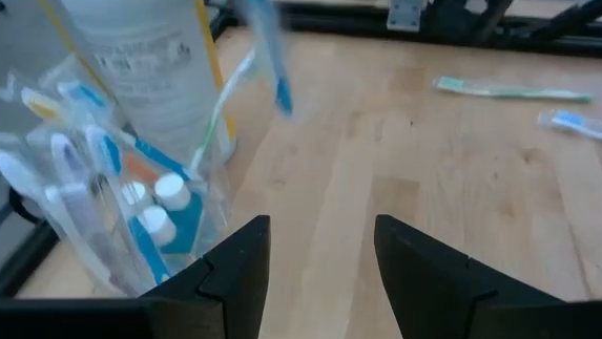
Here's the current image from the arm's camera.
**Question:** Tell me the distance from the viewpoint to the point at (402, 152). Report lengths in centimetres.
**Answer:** 39.7 centimetres

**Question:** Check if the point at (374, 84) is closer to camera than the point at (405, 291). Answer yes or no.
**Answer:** No

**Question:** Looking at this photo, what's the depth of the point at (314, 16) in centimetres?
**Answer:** 59.1 centimetres

